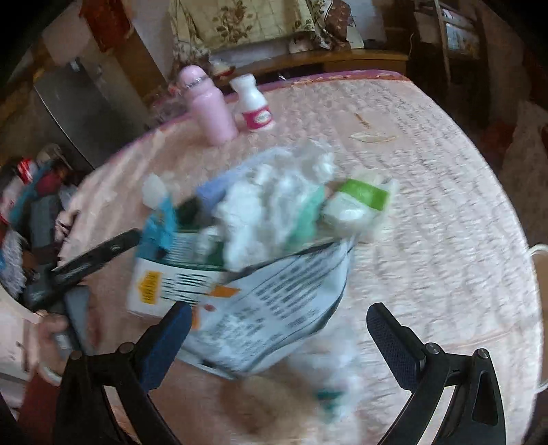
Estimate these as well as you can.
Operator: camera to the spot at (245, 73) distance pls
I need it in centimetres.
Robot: 102.3 centimetres
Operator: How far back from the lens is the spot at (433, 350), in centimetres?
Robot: 5.7 centimetres
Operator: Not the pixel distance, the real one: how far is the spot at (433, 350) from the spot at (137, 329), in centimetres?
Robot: 27.6 centimetres
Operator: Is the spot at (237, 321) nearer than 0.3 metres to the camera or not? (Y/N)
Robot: Y
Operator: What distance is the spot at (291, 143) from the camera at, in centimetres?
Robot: 29.0 centimetres
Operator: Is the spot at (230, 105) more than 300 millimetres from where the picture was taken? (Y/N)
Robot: Y
